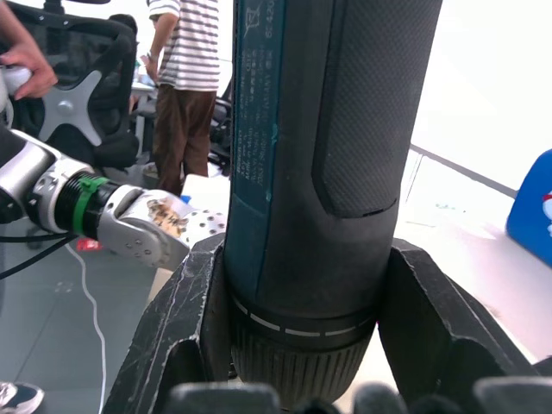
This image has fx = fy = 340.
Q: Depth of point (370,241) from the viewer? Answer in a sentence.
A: Point (370,241) has a depth from the camera of 6.7 centimeters.
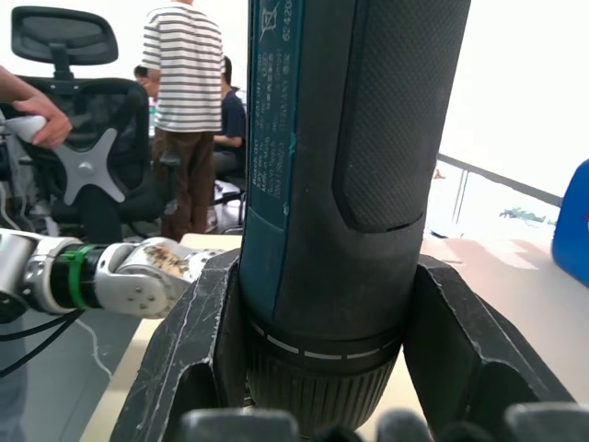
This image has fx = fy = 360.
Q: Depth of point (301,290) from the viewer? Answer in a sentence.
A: Point (301,290) has a depth from the camera of 6.6 centimeters.
